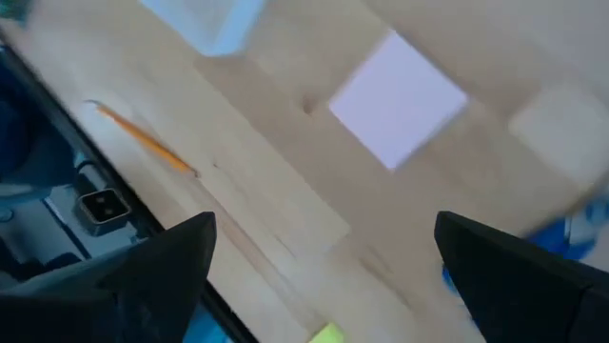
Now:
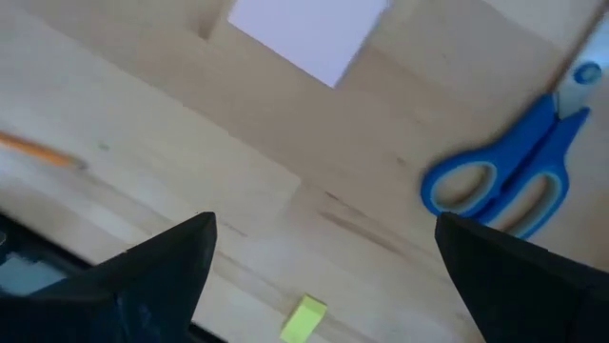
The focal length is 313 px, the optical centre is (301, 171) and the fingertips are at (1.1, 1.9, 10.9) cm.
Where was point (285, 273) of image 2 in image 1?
[320, 298]
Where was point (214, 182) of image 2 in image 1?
[285, 212]
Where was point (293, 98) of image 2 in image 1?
[360, 170]
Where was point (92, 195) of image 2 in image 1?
[196, 198]
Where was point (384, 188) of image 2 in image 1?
[414, 256]
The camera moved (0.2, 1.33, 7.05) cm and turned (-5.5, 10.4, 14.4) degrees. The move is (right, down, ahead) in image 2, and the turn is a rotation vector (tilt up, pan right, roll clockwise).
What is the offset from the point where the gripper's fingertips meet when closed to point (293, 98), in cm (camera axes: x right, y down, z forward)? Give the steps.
Match in image 1: (360, 170)
Lens distortion: small
With the camera's turn undone = (360, 170) rotated by (5.5, -10.4, -14.4) degrees = (297, 133)
Parallax in y = 133 − 98 = 35 px
Pixels from centre = 133 − 171 = -38 px
Depth = (focal length × move down − pixels from centre × move ahead) / parallax = (313 × 1.33 − (-38) × 7.05) / 35 = (416.29 − (-267.9)) / 35 = 684.19 / 35 = 19.5 cm
Right of the camera = (x − centre x) × depth / focal length = (293 − 301) × 19.5 / 313 = -0.5 cm
Down from the camera = (y − centre y) × depth / focal length = (98 − 171) × 19.5 / 313 = -4.5 cm
From the fingertips = (right, down, depth) − fingertips = (-0.5, -4.5, 19.5) − (1.1, 1.9, 10.9) = (-1.6, -6.4, 8.6) cm
Would closing now pinch that exact spot? no
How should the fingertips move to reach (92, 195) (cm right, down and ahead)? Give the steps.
Match in image 1: (196, 198)
Lens distortion: small
With the camera's turn undone = (196, 198) rotated by (5.5, -10.4, -14.4) degrees = (137, 204)
Parallax in x = 137 − 92 = 45 px
Pixels from centre = 137 − 301 = -164 px
Depth = (focal length × move right − pixels from centre × move ahead) / parallax = (313 × 0.2 − (-164) × 7.05) / 45 = (62.6 − (-1156.2)) / 45 = 1218.8 / 45 = 27.1 cm
Right of the camera ≈ -18.4 cm
Down from the camera ≈ 2.1 cm
From the fingertips = (right, down, depth) − fingertips = (-18.4, 2.1, 27.1) − (1.1, 1.9, 10.9) = (-19.5, 0.2, 16.2) cm
Would closing now pinch that exact spot? no
